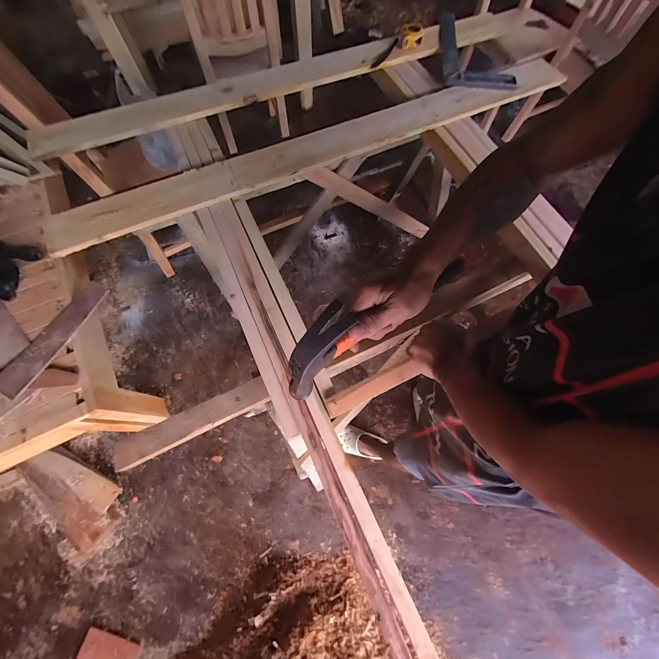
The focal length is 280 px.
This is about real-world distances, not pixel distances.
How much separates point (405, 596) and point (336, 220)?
1.63 m

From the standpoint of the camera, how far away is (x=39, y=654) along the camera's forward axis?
3.313ft

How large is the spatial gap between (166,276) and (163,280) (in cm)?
2.7

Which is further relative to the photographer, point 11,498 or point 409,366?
point 11,498

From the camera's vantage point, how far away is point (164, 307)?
151.1cm

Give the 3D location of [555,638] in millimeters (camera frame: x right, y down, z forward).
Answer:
(841, 1149, 1054)

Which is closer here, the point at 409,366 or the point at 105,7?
the point at 409,366

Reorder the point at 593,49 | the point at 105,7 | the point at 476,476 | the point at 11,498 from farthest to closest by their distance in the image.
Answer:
the point at 105,7 → the point at 593,49 → the point at 11,498 → the point at 476,476

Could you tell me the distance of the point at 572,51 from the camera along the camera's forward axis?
1.36m

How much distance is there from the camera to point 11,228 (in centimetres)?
112.7

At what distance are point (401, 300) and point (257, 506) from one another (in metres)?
1.22

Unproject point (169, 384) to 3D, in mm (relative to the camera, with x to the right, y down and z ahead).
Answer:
(-774, 265, 1368)

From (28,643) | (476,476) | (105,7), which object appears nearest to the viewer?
(476,476)

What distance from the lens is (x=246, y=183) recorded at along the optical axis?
0.62 metres

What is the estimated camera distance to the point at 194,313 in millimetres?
1477

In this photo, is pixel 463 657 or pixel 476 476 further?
pixel 463 657

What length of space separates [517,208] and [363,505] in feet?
1.56

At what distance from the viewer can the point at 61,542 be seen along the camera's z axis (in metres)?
1.13

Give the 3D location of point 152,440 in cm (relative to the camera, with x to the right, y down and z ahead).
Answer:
(-31.6, 19.9, 50.8)

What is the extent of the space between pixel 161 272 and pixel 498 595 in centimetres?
212.2

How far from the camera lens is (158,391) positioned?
1.36m

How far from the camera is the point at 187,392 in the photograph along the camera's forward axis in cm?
138.3

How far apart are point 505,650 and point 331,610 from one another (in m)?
0.66
